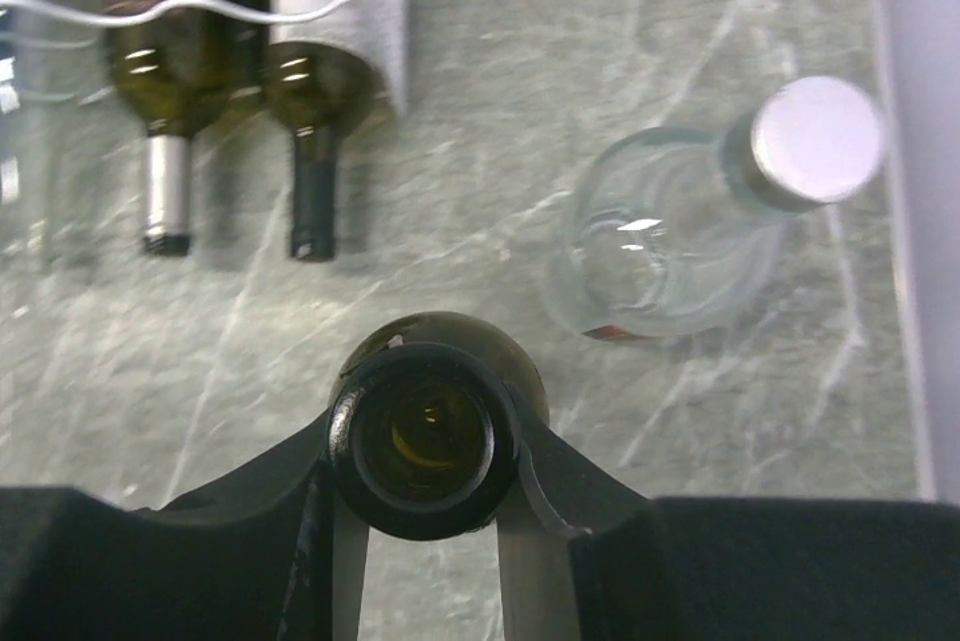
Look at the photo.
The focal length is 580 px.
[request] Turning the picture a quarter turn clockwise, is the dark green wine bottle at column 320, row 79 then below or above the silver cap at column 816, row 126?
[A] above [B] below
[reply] [A] above
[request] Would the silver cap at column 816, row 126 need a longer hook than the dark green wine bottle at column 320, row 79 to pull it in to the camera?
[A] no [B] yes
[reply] [A] no
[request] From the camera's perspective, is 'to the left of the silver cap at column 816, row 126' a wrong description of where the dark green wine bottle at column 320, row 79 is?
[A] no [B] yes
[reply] [A] no
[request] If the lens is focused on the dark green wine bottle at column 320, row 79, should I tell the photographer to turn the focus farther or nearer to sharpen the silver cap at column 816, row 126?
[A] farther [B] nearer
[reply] [B] nearer
